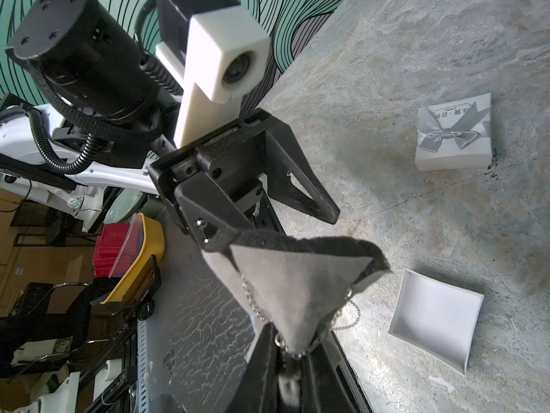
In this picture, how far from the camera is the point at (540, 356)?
19.9 cm
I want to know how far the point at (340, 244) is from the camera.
7.7 cm
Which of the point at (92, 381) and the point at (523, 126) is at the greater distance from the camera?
the point at (92, 381)
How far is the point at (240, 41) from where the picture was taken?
10.3 cm
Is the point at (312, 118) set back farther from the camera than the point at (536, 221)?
yes
